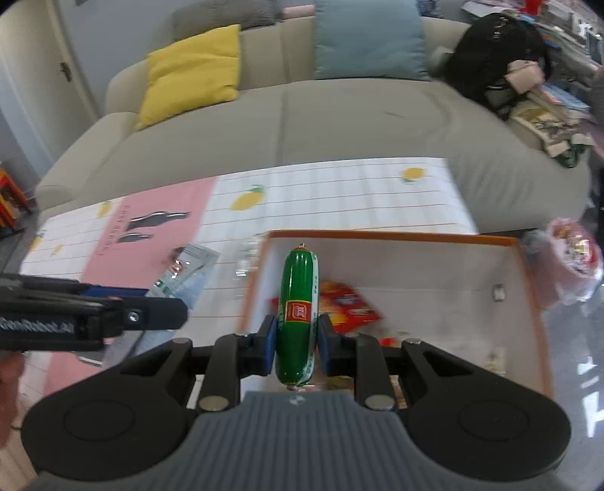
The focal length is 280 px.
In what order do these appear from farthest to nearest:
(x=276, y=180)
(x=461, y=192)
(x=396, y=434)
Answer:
(x=461, y=192)
(x=276, y=180)
(x=396, y=434)

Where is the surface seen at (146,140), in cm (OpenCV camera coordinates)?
(-55.1, -41.5, 85.6)

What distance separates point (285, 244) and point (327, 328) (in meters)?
0.218

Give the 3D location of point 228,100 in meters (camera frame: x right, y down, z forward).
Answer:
(-0.252, -0.559, 0.895)

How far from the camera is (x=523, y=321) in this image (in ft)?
0.742

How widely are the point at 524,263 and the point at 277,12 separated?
52.92 inches

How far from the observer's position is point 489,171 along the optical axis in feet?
1.925

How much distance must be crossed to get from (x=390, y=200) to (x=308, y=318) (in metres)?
0.405

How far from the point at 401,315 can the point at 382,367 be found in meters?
0.300

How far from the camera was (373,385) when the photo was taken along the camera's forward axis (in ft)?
0.207

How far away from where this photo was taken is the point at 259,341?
0.333 ft

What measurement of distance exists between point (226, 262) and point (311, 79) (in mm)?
945

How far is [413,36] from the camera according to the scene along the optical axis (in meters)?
0.772

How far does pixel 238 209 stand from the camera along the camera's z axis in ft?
1.745

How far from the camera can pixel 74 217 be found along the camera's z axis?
0.667 m

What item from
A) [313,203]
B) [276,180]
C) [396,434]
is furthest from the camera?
[276,180]

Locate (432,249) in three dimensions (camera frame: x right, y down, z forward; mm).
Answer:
(150, -7, 293)

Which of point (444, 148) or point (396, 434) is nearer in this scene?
point (396, 434)

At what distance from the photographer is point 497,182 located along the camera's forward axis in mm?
595

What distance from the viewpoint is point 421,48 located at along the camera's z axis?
788 mm

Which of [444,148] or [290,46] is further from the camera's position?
[290,46]

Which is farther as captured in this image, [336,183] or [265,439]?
[336,183]

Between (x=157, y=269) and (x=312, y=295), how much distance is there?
1.368 ft
